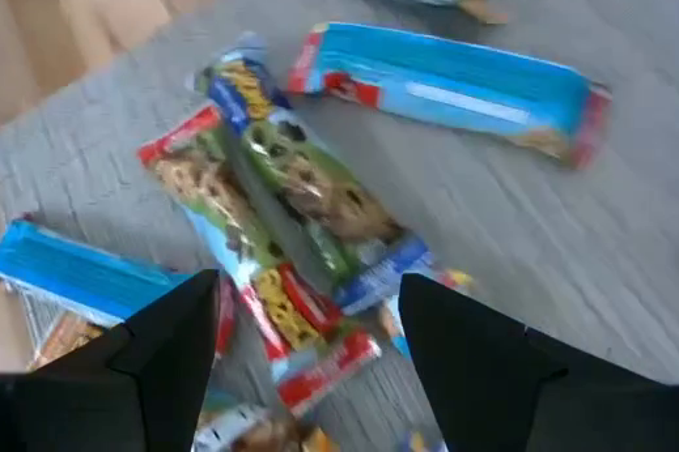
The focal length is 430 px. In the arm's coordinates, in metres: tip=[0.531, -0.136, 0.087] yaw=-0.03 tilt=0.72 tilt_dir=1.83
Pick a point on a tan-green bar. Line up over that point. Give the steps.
Tan-green bar: at (319, 187)
Where the gripper would land: (345, 320)
Offset right in the picture: about -0.008 m
Offset up in the picture: about 0.055 m
Picture right, in the arm's axes = (cos(yaw), sin(yaw)) = (cos(-0.03), sin(-0.03)) = (1.000, -0.030)
Picture up, in the arm's axes = (-sin(yaw), cos(yaw)) = (0.030, 1.000)
Move = offset right * picture right + offset up * picture up = -0.008 * (1.000, -0.030) + 0.055 * (0.030, 1.000) = (-0.006, 0.055) m
Goal = tip + move = (0.531, -0.136) + (-0.006, 0.055) = (0.525, -0.081) m
Length of the move = sqrt((-0.006)^2 + 0.055^2) = 0.055 m
Lined up before moving (within 0.02 m)? 0.055 >= 0.02, so no
